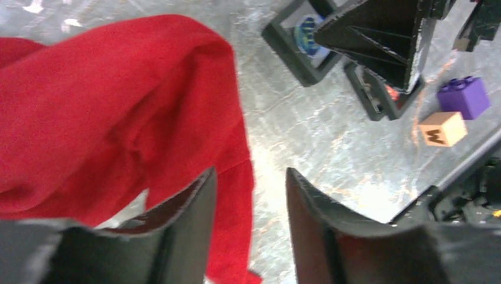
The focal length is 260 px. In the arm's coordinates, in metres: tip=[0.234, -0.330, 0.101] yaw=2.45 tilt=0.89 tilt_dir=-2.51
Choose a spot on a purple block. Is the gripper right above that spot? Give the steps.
Purple block: at (461, 96)
Going straight down, the gripper lands at: (232, 165)
Offset right in the picture ≈ 0.265 m
Offset up in the picture ≈ 0.067 m
Picture right, in the arm's axes = (cos(yaw), sin(yaw)) = (cos(2.45), sin(2.45)) = (-0.770, 0.638)
Picture up, in the arm's axes = (-sin(yaw), cos(yaw)) = (-0.638, -0.770)
Move = offset right * picture right + offset up * picture up = 0.265 * (-0.770, 0.638) + 0.067 * (-0.638, -0.770) = (-0.247, 0.117) m
Target = tip + move = (0.234, -0.330) + (-0.247, 0.117) = (-0.013, -0.213) m
Distance to move = sqrt((-0.247)^2 + 0.117^2) = 0.273 m
Lined up (within 0.02 m)? 0.273 >= 0.02, so no
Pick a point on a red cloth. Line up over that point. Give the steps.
Red cloth: at (133, 94)
Going straight down, the gripper lands at: (232, 165)
Offset right in the picture ≈ -0.064 m
Offset up in the picture ≈ 0.044 m
Picture right, in the arm's axes = (cos(yaw), sin(yaw)) = (cos(2.45), sin(2.45)) = (-0.770, 0.638)
Picture up, in the arm's axes = (-sin(yaw), cos(yaw)) = (-0.638, -0.770)
Move = offset right * picture right + offset up * picture up = -0.064 * (-0.770, 0.638) + 0.044 * (-0.638, -0.770) = (0.021, -0.075) m
Target = tip + move = (0.234, -0.330) + (0.021, -0.075) = (0.255, -0.405) m
Distance to move = sqrt(0.021^2 + (-0.075)^2) = 0.078 m
Already lined up (within 0.02 m)? 0.078 >= 0.02, so no
